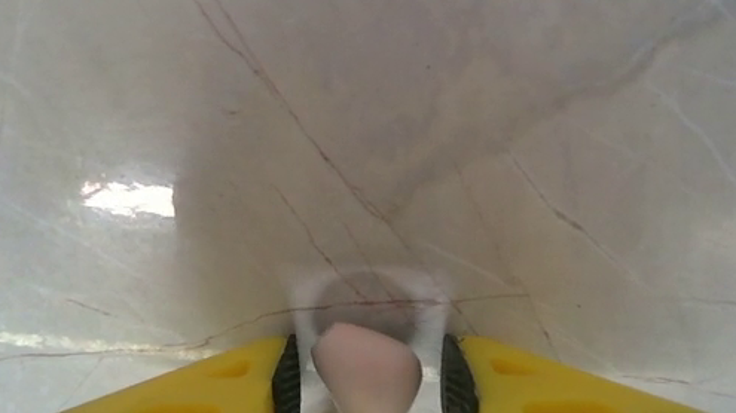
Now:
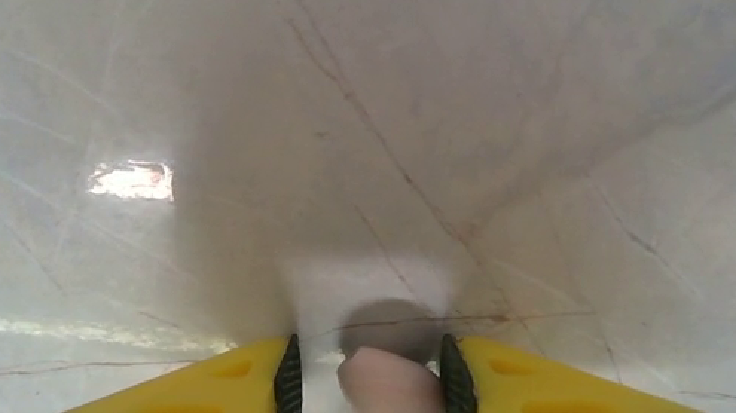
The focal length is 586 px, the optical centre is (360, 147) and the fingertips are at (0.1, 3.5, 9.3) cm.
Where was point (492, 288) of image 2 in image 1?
[421, 271]
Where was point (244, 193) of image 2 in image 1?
[164, 175]
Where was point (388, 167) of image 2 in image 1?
[304, 145]
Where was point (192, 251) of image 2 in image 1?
[118, 236]
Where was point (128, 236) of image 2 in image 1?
[52, 222]
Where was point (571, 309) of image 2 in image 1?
[503, 291]
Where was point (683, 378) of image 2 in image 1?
[625, 362]
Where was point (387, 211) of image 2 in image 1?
[307, 191]
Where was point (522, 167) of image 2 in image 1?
[439, 143]
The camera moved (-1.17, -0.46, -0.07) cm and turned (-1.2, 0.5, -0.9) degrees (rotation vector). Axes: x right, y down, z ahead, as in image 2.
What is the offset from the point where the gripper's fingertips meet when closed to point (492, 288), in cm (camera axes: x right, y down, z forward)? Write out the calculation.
Same point in image 1: (421, 271)
Lens distortion: small
With the camera's turn undone = (421, 271) rotated by (1.2, -0.5, 0.9) degrees = (414, 259)
Disparity in x = 414 - 492 = -78 px
Pixels from centre = 414 - 360 = 54 px
Depth = (focal length · move right - pixels from centre · move ahead) / disparity = (586 · (-1.17) - 54 · (-0.07)) / (-78) = (-685.62 - (-3.78)) / (-78) = -681.84 / (-78) = 8.7 cm
Right of the camera = (x - centre x) · depth / focal length = (492 - 360) · 8.7 / 586 = 2.0 cm
Down from the camera = (y - centre y) · depth / focal length = (288 - 147) · 8.7 / 586 = 2.1 cm
From the fingertips = (right, down, depth) - fingertips = (2.0, 2.1, 8.7) - (0.1, 3.5, 9.3) = (1.9, -1.4, -0.6) cm
Would closing now pinch that exact spot? maybe
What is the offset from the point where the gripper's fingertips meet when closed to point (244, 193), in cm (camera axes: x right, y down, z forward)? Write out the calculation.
Same point in image 1: (164, 175)
Lens distortion: small
With the camera's turn undone = (164, 175) rotated by (1.2, -0.5, 0.9) degrees = (158, 160)
Disparity in x = 158 - 244 = -86 px
Pixels from centre = 158 - 360 = -202 px
Depth = (focal length · move right - pixels from centre · move ahead) / disparity = (586 · (-1.17) - (-202) · (-0.07)) / (-86) = (-685.62 - 14.14) / (-86) = -699.76 / (-86) = 8.1 cm
Right of the camera = (x - centre x) · depth / focal length = (244 - 360) · 8.1 / 586 = -1.6 cm
Down from the camera = (y - centre y) · depth / focal length = (193 - 147) · 8.1 / 586 = 0.6 cm
From the fingertips = (right, down, depth) - fingertips = (-1.6, 0.6, 8.1) - (0.1, 3.5, 9.3) = (-1.7, -2.9, -1.2) cm
Would closing now pinch that exact spot? no
